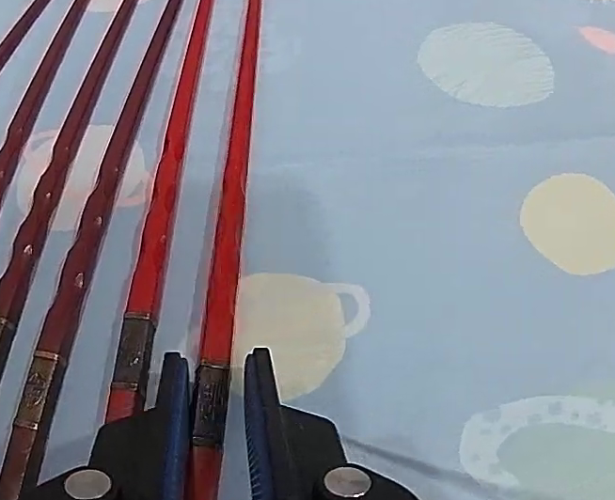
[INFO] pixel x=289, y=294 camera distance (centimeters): 14.4
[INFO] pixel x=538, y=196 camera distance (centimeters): 15.8
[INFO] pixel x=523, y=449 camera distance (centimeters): 12.0
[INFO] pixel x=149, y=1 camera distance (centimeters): 21.6
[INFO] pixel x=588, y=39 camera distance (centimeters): 19.7
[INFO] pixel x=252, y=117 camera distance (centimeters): 17.6
